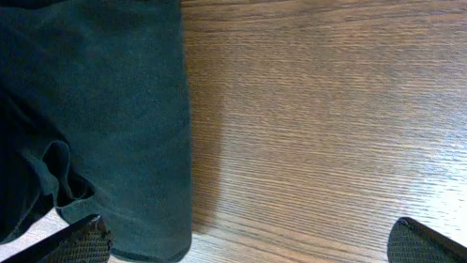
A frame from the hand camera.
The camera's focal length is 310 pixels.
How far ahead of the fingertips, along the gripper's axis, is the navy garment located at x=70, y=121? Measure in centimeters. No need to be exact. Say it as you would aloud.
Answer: ten centimetres
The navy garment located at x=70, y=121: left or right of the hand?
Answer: left
